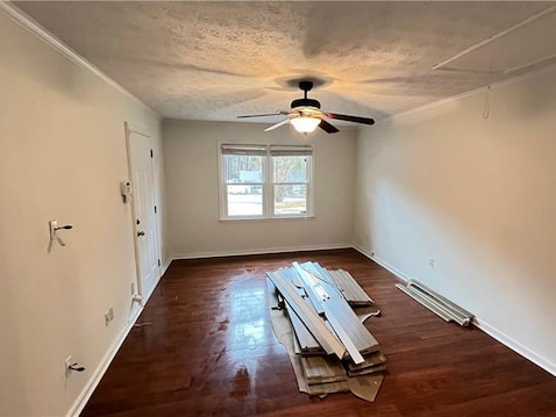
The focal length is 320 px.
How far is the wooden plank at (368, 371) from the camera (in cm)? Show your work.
Edges: (347, 374), (386, 368)
True size ≈ 30.9 cm
Size in pixels = √((386 - 347)² + (374 - 368)²) = 39 px
Depth = focal length · true size / size in pixels = 320 · 30.9 / 39 = 253.5 cm
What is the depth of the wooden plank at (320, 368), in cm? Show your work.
Edges: (303, 374), (344, 369)
True size ≈ 32.6 cm
Size in pixels = √((344 - 303)² + (374 - 369)²) = 41 px
Depth = focal length · true size / size in pixels = 320 · 32.6 / 41 = 254.4 cm
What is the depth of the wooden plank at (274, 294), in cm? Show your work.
Edges: (268, 278), (276, 310)
True size ≈ 40.2 cm
Size in pixels = √((276 - 268)² + (310 - 278)²) = 33 px
Depth = focal length · true size / size in pixels = 320 · 40.2 / 33 = 389.8 cm
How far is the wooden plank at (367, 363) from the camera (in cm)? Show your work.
Edges: (347, 367), (385, 357)
True size ≈ 31.9 cm
Size in pixels = √((385 - 347)² + (367 - 357)²) = 39 px
Depth = focal length · true size / size in pixels = 320 · 31.9 / 39 = 261.7 cm
